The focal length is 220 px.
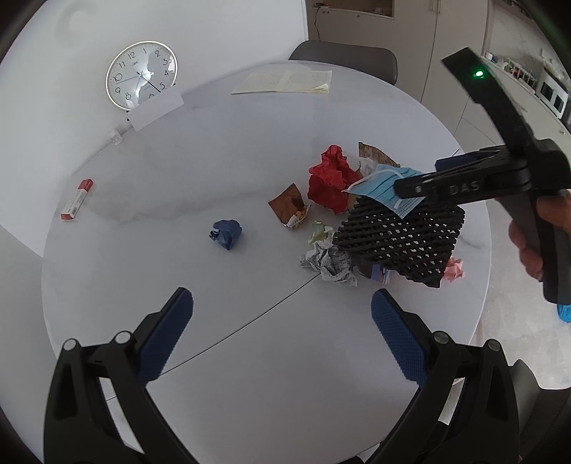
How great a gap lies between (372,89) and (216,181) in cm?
56.1

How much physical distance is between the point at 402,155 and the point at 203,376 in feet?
1.676

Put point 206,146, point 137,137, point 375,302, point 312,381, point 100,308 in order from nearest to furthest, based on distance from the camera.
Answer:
1. point 375,302
2. point 312,381
3. point 100,308
4. point 206,146
5. point 137,137

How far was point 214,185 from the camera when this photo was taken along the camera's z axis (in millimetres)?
383

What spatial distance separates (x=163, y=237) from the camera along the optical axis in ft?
1.109

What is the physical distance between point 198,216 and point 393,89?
70.4cm

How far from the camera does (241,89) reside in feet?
1.953

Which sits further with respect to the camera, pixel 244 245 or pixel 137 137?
pixel 137 137

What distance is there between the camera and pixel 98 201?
1.380 feet

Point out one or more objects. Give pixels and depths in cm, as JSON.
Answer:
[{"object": "blue face mask", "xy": [385, 186], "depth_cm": 22.3}, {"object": "grey chair", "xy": [346, 58], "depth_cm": 67.2}, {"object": "clock", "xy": [141, 74], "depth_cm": 46.7}, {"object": "brown wrapper", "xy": [289, 209], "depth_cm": 31.9}, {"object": "white card", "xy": [155, 110], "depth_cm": 55.6}, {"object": "open notebook", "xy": [285, 81], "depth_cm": 59.2}]

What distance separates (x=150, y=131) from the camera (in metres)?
0.547

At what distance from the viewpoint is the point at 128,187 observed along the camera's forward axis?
1.384 ft

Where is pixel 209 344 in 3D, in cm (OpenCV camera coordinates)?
(-9.3, 14.6, 24.7)

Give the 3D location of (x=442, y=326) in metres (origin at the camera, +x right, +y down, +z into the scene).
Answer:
(0.220, 0.129, 0.220)

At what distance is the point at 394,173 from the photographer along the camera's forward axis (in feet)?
0.768

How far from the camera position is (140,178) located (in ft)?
1.412

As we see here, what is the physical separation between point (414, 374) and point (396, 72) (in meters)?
0.968
